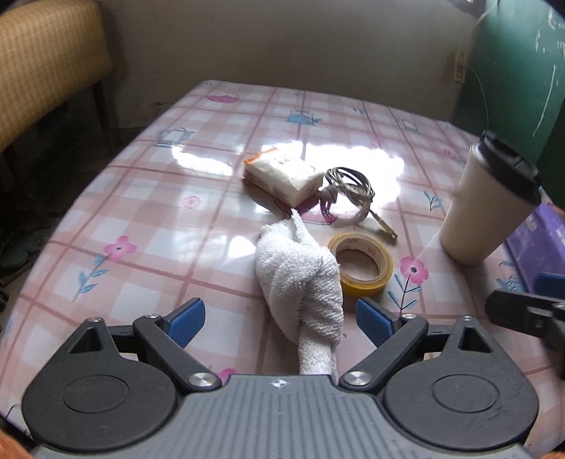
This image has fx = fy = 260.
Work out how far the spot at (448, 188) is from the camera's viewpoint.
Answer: Roughly 32.1 cm
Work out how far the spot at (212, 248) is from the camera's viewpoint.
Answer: Roughly 21.5 cm
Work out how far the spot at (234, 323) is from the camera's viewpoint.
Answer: Roughly 17.3 cm
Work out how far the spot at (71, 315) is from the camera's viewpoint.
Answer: Roughly 14.8 cm
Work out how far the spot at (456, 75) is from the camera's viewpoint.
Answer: Roughly 78.8 cm
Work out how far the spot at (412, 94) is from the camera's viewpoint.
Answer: Roughly 95.7 cm
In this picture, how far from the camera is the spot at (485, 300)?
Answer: Roughly 20.0 cm
